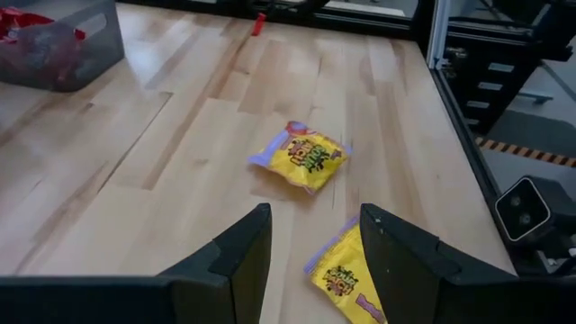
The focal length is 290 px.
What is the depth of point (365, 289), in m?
0.205
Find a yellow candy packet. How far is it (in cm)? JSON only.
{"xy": [302, 156], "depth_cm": 28.1}
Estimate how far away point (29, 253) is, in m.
0.214
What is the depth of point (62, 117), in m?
0.321
